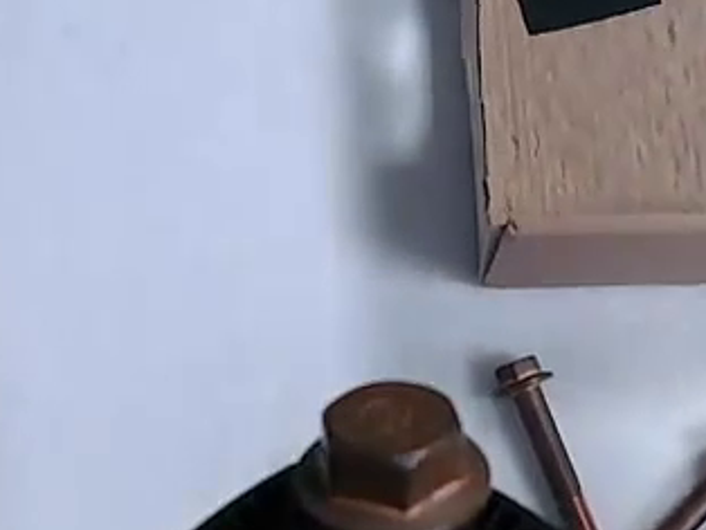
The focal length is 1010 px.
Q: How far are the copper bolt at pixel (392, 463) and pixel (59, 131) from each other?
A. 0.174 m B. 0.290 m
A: B
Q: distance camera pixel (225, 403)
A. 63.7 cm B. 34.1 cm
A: B
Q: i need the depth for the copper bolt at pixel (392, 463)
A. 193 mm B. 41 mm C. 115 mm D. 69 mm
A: C
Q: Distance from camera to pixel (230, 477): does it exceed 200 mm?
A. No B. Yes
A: B
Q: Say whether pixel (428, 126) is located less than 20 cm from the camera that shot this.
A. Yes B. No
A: B
